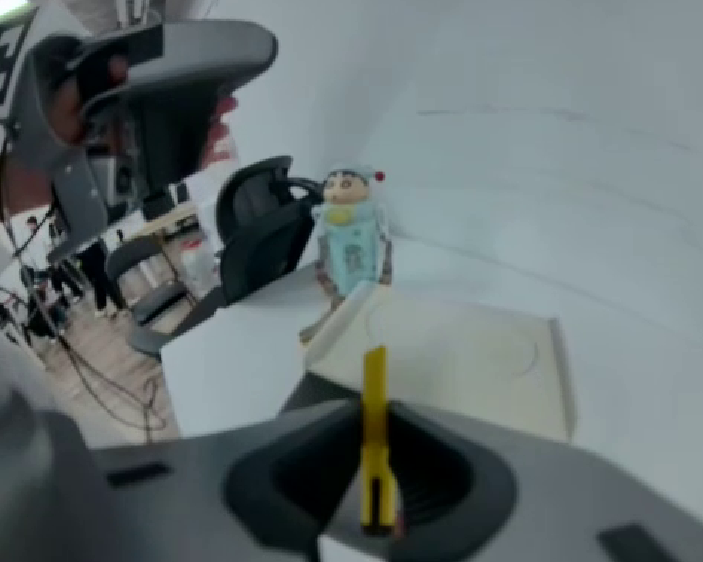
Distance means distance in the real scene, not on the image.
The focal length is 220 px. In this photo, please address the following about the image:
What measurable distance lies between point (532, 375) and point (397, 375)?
12.6 cm

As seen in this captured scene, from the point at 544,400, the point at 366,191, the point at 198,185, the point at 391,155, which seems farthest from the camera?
the point at 198,185

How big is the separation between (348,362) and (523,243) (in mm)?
450

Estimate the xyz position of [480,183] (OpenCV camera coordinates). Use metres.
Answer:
(0.267, -0.208, 0.406)

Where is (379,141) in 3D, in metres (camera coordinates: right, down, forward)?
(0.069, -0.365, 0.534)

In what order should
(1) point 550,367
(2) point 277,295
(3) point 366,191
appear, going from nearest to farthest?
(1) point 550,367 < (3) point 366,191 < (2) point 277,295

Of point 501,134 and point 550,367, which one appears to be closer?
point 550,367

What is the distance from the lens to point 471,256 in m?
0.52

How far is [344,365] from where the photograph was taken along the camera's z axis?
0.647ft

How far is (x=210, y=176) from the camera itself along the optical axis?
1.15 metres

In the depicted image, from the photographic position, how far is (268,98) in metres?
0.76

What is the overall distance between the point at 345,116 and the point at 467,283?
1.829 feet

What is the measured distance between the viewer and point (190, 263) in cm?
154.3

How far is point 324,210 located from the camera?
30.6 centimetres

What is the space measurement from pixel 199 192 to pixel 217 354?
4.651 feet

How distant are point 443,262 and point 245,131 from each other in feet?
3.89

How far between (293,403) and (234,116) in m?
1.47

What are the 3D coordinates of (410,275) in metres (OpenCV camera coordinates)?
(0.130, -0.012, 0.478)

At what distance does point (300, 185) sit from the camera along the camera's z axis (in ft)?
1.76

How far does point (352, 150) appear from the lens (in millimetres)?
611

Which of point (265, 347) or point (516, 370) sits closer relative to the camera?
point (516, 370)

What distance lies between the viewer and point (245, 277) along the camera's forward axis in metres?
0.41

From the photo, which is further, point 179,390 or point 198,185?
point 198,185
